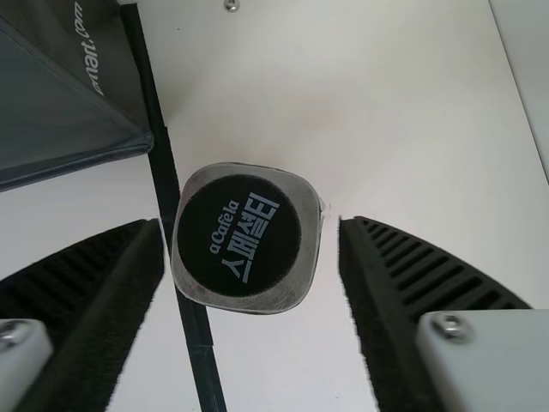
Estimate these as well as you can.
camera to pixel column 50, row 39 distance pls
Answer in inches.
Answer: Approximately 5.9 inches.
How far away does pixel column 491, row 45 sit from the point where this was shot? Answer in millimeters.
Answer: Approximately 294 millimeters.
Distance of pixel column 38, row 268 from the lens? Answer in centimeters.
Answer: Approximately 8.5 centimeters.
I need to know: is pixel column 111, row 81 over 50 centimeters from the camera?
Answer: No.
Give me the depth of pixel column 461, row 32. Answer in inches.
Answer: Approximately 11.6 inches.
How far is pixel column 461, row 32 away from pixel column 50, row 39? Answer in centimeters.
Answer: Approximately 31.2 centimeters.
